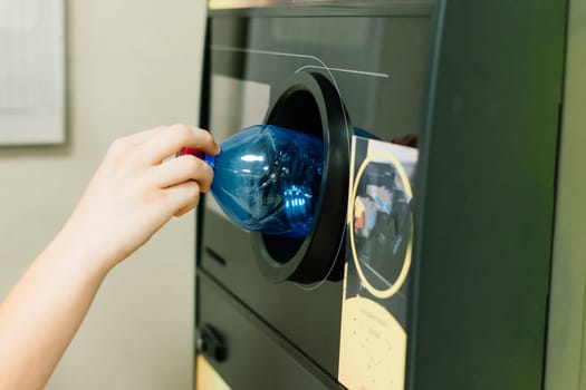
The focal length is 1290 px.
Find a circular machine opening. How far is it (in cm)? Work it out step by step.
Position in the image: (332, 192)
Endpoints: (305, 281), (318, 74)
Span in the image = √((318 - 305)² + (281 - 74)²) = 207 px
True span ≈ 16.0 cm
Depth = focal length × true span / span in the image = 1290 × 16.0 / 207 = 99.7 cm
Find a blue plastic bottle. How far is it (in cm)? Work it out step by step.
Position in the image: (268, 179)
Endpoints: (183, 149), (315, 206)
Span in the image = √((315 - 183)² + (206 - 149)²) = 144 px
True span ≈ 11.7 cm
Depth = focal length × true span / span in the image = 1290 × 11.7 / 144 = 104.8 cm
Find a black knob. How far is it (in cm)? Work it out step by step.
Position in the image: (211, 343)
Endpoints: (201, 325), (222, 361)
Span in the image = √((222 - 201)² + (361 - 325)²) = 42 px
True span ≈ 4.2 cm
Depth = focal length × true span / span in the image = 1290 × 4.2 / 42 = 129.0 cm
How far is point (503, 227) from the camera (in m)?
0.891
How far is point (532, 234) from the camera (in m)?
0.902
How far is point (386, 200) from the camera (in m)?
0.914
